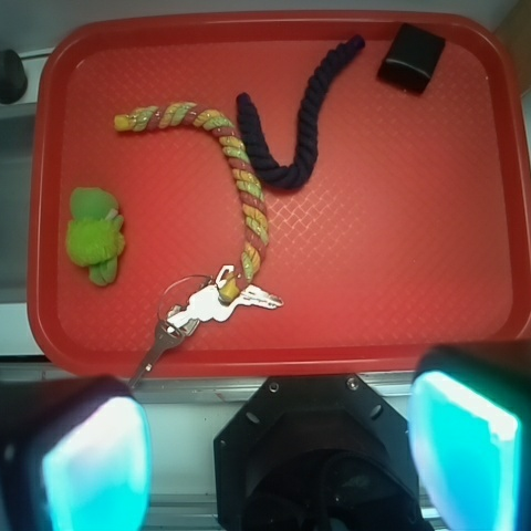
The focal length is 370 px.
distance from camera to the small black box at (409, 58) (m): 0.301
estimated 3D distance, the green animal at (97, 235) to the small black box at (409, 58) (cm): 29.9
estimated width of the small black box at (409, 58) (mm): 43
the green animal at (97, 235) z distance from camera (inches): 11.3
